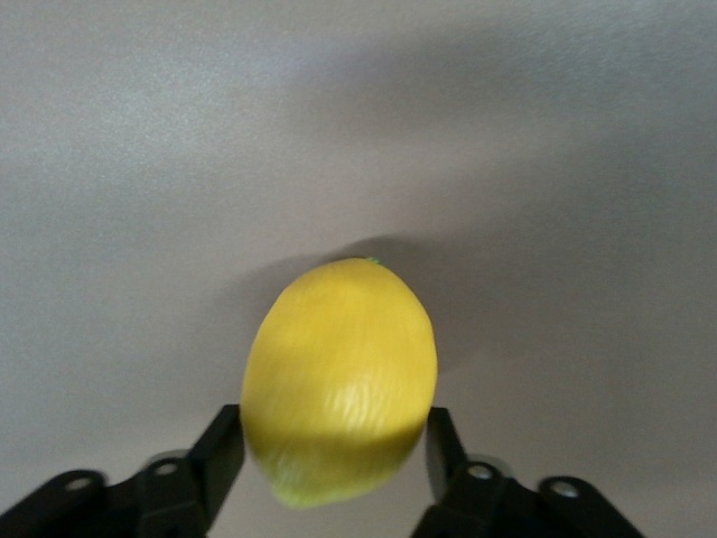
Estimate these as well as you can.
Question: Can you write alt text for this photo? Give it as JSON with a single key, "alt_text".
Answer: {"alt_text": "A yellow lemon between the two black fingers of a gripper, against a plain grey surface."}

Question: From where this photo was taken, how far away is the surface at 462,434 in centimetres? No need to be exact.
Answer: 21

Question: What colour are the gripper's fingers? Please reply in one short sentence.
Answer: The gripper's fingers are black.

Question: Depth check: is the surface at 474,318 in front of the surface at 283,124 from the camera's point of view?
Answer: No

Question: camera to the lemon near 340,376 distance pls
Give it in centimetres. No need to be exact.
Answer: 13

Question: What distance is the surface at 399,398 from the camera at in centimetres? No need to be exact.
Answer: 13

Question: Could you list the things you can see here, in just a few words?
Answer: Lemon, two gripper fingers, plain grey surface

